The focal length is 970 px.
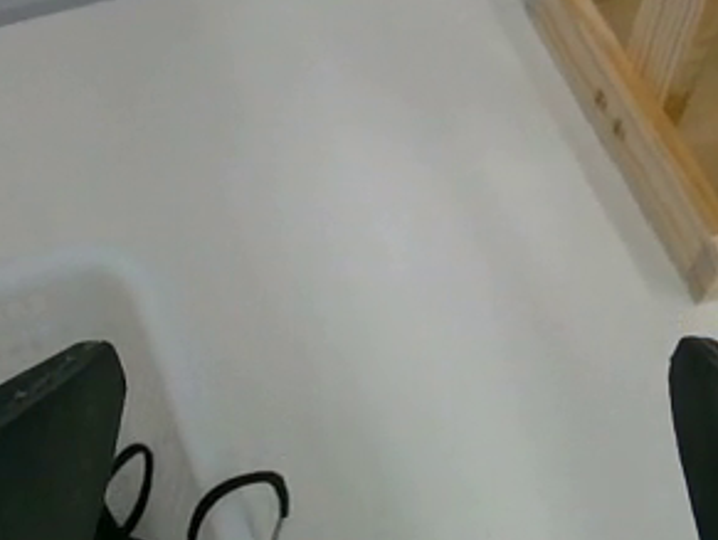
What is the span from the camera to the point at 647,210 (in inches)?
21.71

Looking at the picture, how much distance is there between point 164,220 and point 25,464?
0.46 m

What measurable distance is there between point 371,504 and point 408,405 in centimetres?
5.5

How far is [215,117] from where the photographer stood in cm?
60.2

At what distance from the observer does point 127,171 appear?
58.4 cm

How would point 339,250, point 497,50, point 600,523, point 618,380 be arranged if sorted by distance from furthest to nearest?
point 497,50, point 339,250, point 618,380, point 600,523

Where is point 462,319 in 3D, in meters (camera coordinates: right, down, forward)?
(0.057, 0.027, 0.528)

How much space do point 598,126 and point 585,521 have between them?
23.9cm

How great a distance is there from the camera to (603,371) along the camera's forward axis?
0.51 metres

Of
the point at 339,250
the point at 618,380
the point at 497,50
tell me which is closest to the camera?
the point at 618,380

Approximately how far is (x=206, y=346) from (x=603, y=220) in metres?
0.24

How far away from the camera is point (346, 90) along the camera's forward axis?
0.61 meters

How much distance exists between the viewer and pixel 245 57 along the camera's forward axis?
62.5 cm

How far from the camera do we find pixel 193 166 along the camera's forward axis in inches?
22.99

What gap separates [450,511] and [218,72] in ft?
1.03

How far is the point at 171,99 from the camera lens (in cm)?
61.0

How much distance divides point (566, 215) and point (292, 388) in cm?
18.8

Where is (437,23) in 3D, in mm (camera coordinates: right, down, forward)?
(53, -164, 634)

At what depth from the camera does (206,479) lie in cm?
38.1

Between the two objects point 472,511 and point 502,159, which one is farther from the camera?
point 502,159

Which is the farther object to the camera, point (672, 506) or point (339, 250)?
point (339, 250)

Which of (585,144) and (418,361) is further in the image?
(585,144)

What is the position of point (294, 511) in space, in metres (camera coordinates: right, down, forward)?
(-0.031, 0.119, 0.480)
